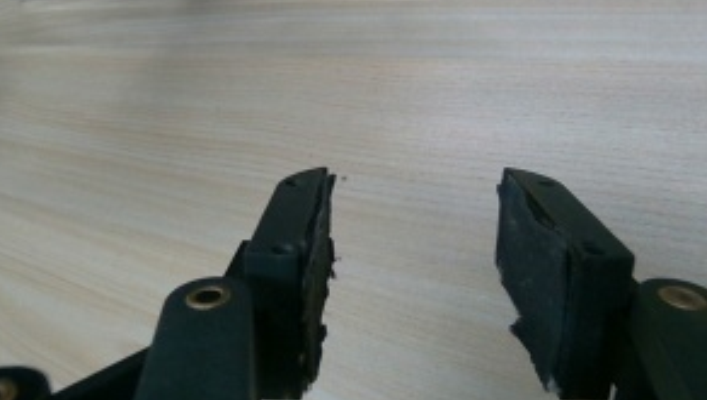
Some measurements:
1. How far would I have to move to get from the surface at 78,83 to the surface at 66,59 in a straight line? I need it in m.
0.026
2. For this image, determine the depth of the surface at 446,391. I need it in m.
0.142
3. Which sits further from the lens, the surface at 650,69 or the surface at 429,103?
surface at 429,103
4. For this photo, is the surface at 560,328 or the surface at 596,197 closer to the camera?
surface at 560,328
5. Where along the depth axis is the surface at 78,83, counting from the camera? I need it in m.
0.274
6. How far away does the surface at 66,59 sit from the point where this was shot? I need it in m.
0.288
